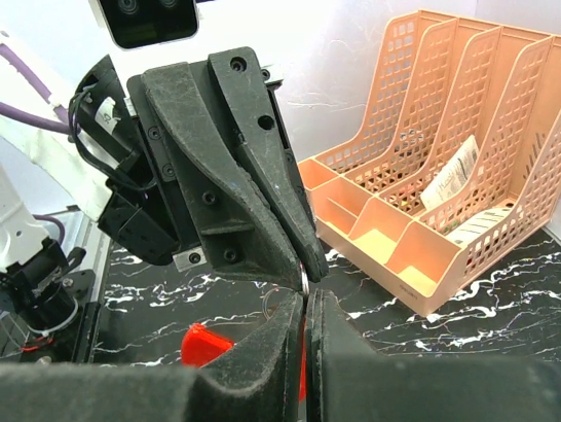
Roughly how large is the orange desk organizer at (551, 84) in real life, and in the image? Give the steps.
Physical size ≈ 41.7 cm
Edge pixels: (371, 275), (526, 30)
Size in pixels = √((526 − 371)² + (275 − 30)²) = 290 px
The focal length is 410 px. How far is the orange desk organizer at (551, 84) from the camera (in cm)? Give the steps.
Distance from the camera = focal length × physical size / size in pixels = 410 × 41.7 / 290 = 59.0 cm
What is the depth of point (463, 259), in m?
0.53
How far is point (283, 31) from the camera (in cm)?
68.7
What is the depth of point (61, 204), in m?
0.78
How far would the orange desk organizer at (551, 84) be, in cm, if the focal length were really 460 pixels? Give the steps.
Distance from the camera = focal length × physical size / size in pixels = 460 × 41.7 / 290 = 66.1 cm
